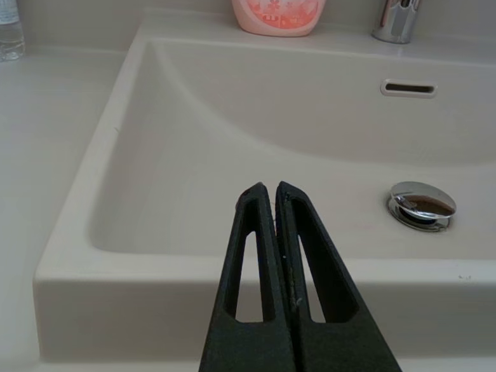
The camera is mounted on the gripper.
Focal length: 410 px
<question>camera to the chrome drain plug at x=422, y=205 distance pls</question>
<answer>43.2 centimetres.</answer>
<question>Is the chrome drain plug at x=422, y=205's width under 10 centimetres? Yes or no?</question>
<answer>Yes.</answer>
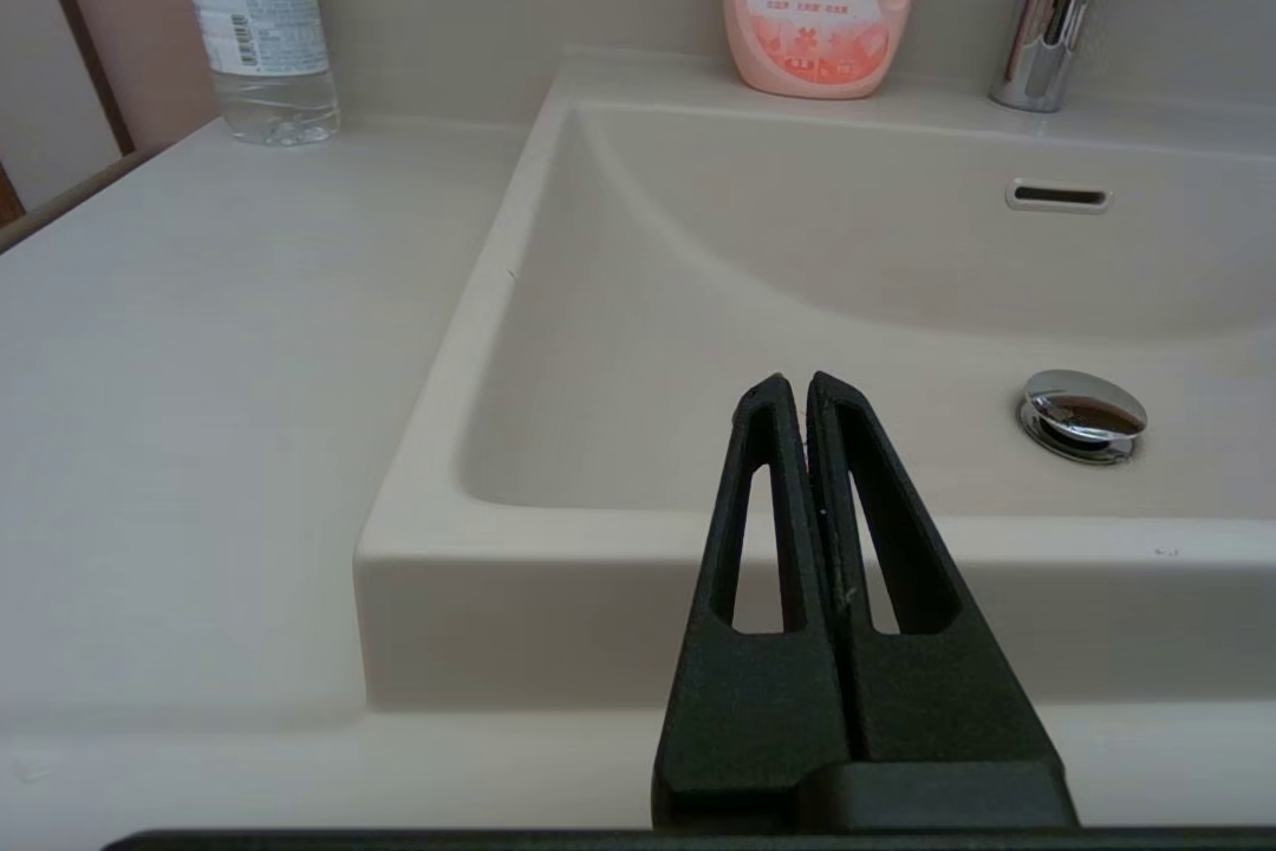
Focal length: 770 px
<question>camera to the drain plug at x=1084, y=413 distance pls</question>
<answer>43.0 centimetres.</answer>
<question>Is the drain plug at x=1084, y=413's width under 10 centimetres? Yes or no?</question>
<answer>Yes.</answer>
